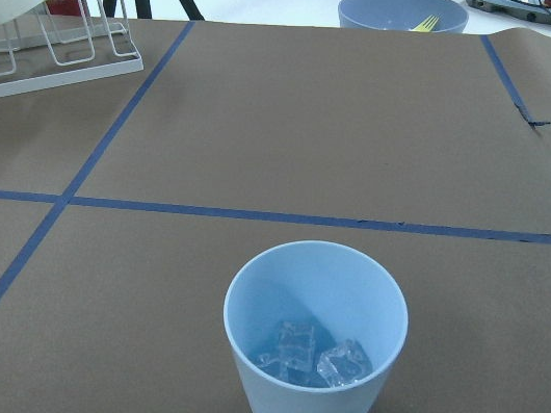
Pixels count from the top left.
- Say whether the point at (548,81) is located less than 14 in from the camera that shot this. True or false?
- False
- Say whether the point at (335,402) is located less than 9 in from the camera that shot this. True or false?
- True
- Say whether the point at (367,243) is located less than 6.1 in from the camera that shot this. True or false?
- False
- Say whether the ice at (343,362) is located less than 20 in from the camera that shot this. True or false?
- True
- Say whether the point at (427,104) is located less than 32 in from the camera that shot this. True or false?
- True
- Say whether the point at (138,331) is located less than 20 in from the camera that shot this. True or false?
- True
